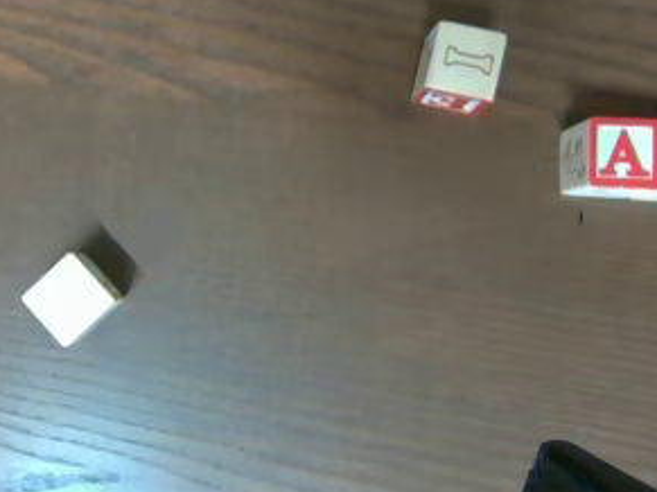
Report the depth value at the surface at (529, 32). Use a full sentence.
The distance between the lens and the surface at (529, 32) is 36.2 centimeters.
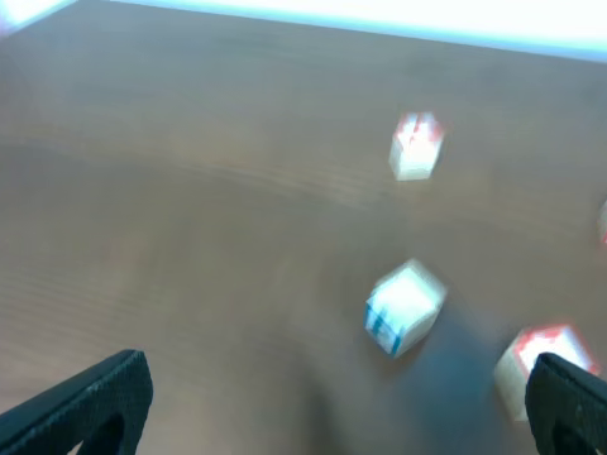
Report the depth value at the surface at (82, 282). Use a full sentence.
The distance between the lens and the surface at (82, 282) is 28.3 centimeters.
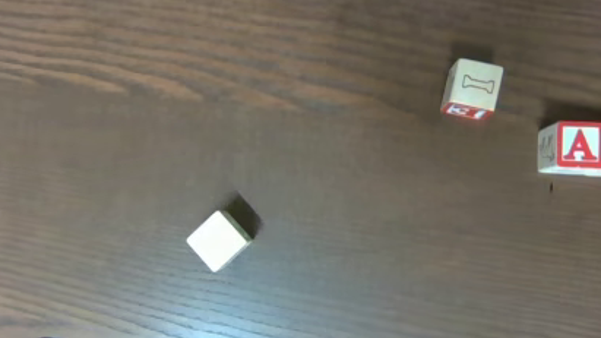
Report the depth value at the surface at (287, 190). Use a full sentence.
The distance between the lens and the surface at (287, 190) is 34.6 centimeters.
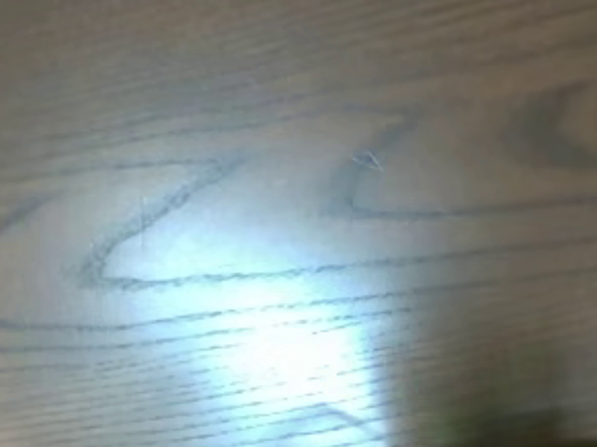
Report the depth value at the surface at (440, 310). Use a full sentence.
The distance between the lens and the surface at (440, 310) is 34.1 centimeters.
